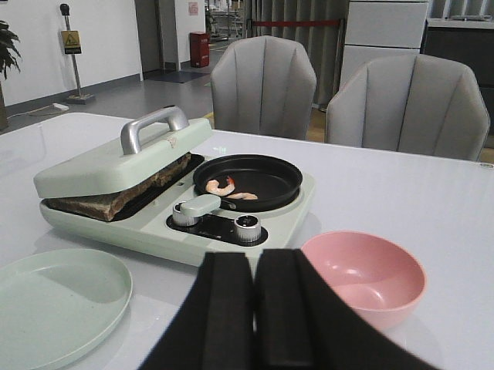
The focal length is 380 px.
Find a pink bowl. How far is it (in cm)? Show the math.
Pixel: (373, 274)
Edges: (327, 233), (412, 309)
Size in pixels = sqrt((412 - 327)^2 + (309 - 233)^2) = 114 px
Real size ≈ 12.9 cm
Depth = focal length * real size / size in pixels = 380 * 12.9 / 114 = 43.0 cm
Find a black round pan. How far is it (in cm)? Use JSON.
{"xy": [270, 177], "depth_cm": 61.3}
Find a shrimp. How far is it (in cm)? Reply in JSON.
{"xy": [211, 186], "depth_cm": 56.0}
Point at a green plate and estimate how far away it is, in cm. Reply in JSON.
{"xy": [65, 297], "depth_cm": 43.4}
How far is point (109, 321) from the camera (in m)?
0.400
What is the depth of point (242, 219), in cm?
45.2
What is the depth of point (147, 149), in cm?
49.3
